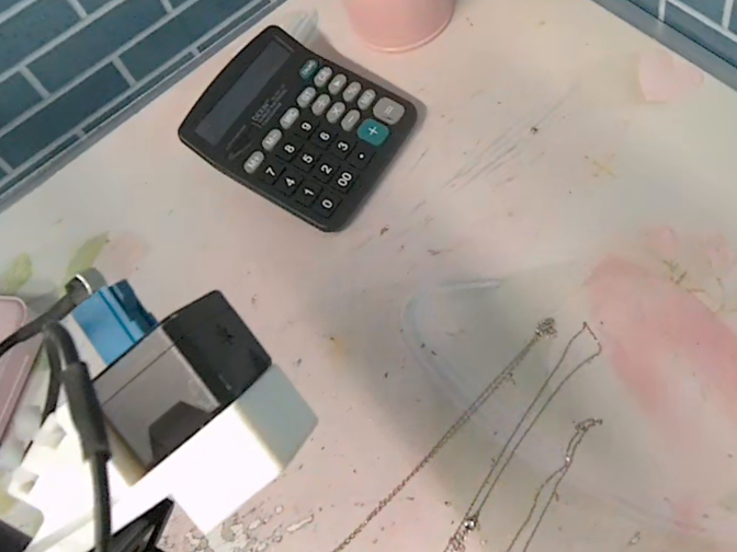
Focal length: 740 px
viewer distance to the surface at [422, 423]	0.477 meters
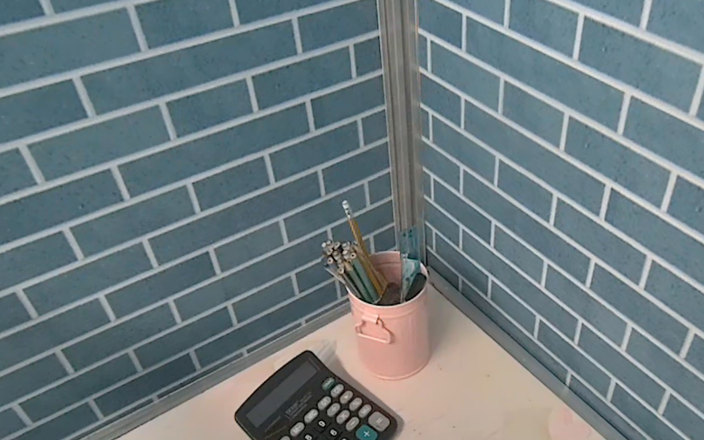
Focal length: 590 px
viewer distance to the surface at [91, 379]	0.721 meters
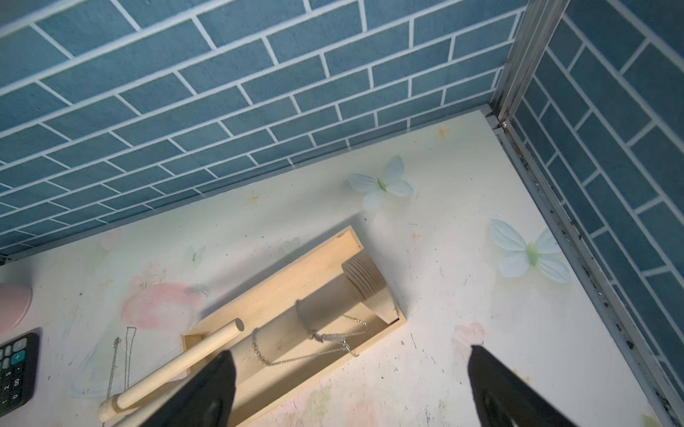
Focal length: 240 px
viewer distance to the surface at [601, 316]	0.310 meters
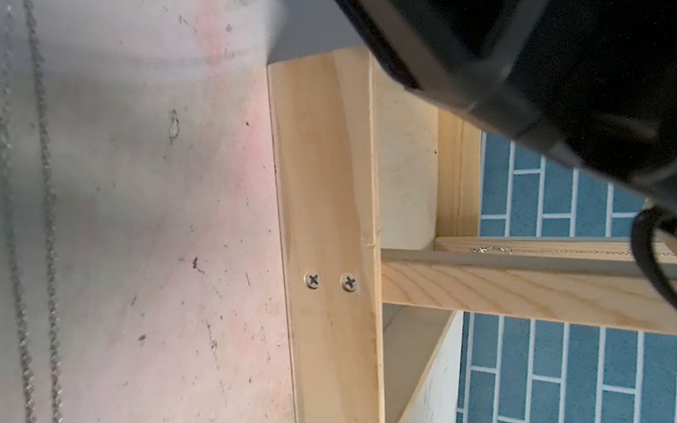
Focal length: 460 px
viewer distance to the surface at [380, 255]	0.171 meters
